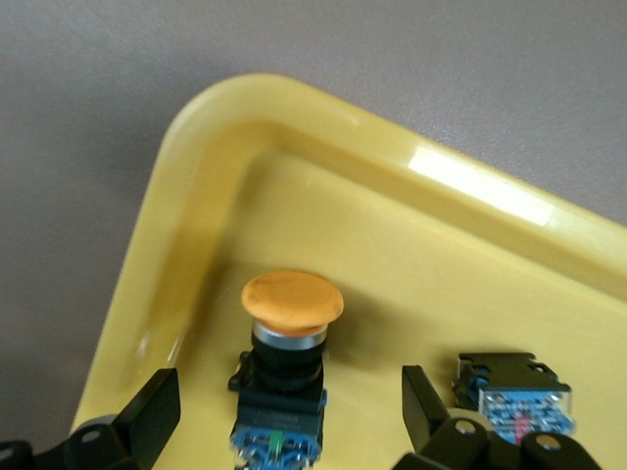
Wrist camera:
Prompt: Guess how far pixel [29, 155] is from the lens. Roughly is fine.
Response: 6 in

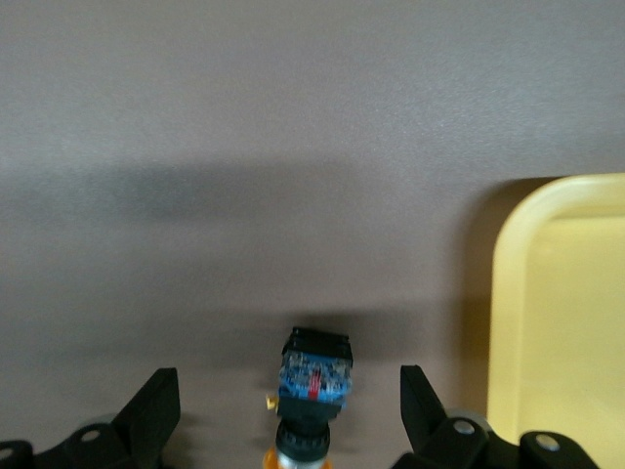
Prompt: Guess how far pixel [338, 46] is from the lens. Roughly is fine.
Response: 7 in

